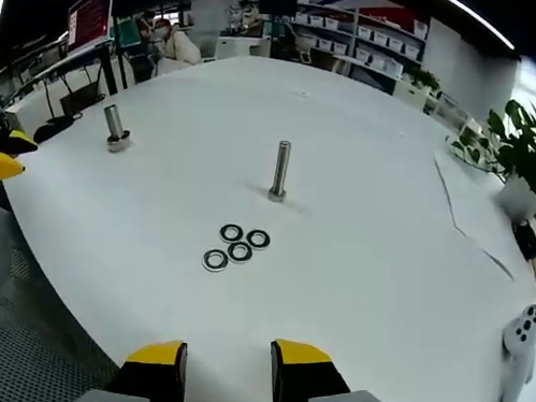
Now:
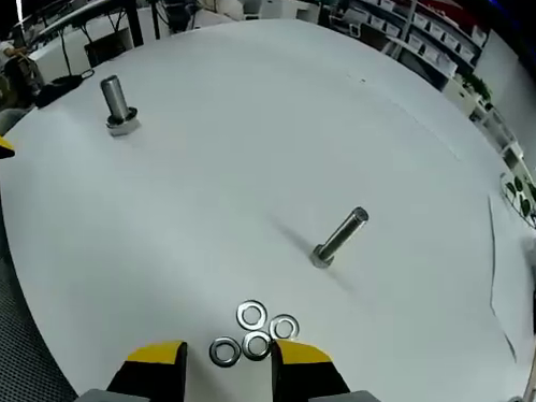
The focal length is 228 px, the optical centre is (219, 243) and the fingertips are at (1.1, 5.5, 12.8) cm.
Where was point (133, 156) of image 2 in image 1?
[130, 163]
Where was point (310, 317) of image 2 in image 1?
[276, 230]
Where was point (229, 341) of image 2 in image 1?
[217, 251]
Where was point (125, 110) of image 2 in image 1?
[120, 131]
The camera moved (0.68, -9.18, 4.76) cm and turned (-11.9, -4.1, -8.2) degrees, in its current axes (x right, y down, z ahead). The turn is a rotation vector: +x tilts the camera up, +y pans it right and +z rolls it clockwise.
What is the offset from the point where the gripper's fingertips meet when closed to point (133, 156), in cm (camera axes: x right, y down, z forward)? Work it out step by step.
Match in image 1: (130, 163)
Lens distortion: too large to triangulate
Depth ≈ 20.2 cm
Right of the camera ≈ -8.5 cm
Down from the camera ≈ -8.6 cm
From the fingertips = (right, down, depth) - fingertips = (-8.5, -8.6, 20.2) - (1.1, 5.5, 12.8) = (-9.6, -14.1, 7.4) cm
Between the fingers? no
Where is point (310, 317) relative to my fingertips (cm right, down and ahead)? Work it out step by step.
Match in image 1: (276, 230)
Lens distortion: large, but it has little effect on this depth
Corrected for the turn = (276, 230) rotated by (11.9, 4.1, 8.2) degrees = (301, 191)
Parallax in y = 191 - 317 = -126 px
Pixels from centre = 191 - 243 = -52 px
Depth = (focal length * move down - pixels from centre * move ahead) / parallax = (228 * (-9.18) - (-52) * 4.76) / (-126) = (-2093.04 - (-247.52)) / (-126) = -1845.52 / (-126) = 14.6 cm
Right of the camera ≈ 6.5 cm
Down from the camera ≈ 5.3 cm
From the fingertips = (right, down, depth) - fingertips = (6.5, 5.3, 14.6) - (1.1, 5.5, 12.8) = (5.4, -0.2, 1.8) cm
Between the fingers? no
